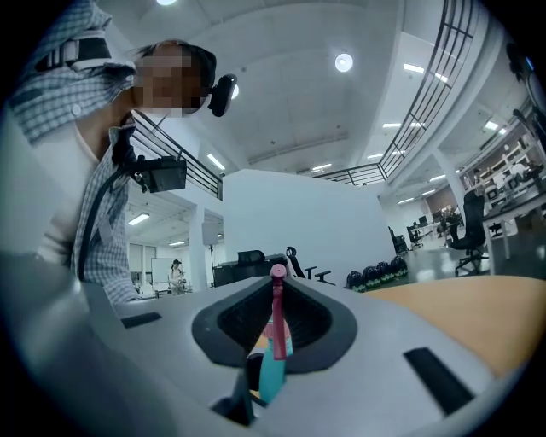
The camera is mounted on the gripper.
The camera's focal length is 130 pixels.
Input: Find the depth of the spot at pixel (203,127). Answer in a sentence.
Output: The spot at pixel (203,127) appears at a camera distance of 304 cm.
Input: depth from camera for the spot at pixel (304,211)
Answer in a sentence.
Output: From the lens, the spot at pixel (304,211) is about 278 cm away.
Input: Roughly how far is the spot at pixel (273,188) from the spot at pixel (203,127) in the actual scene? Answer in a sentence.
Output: The 3D distance between the spot at pixel (273,188) and the spot at pixel (203,127) comes to 282 cm.
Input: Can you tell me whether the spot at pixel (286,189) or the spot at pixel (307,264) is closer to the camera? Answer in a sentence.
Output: Between the spot at pixel (286,189) and the spot at pixel (307,264), the one more in the foreground is the spot at pixel (307,264).
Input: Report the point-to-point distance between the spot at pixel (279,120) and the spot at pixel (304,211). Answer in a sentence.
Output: The distance from the spot at pixel (279,120) to the spot at pixel (304,211) is 336 cm.
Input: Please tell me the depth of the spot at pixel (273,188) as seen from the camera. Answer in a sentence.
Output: The photo places the spot at pixel (273,188) at a depth of 304 cm.
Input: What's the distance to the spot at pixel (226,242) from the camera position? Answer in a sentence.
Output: Seen from the camera, the spot at pixel (226,242) lies at a depth of 285 cm.
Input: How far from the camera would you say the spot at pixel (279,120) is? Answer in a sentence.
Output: The estimated depth of the spot at pixel (279,120) from the camera is 384 cm.
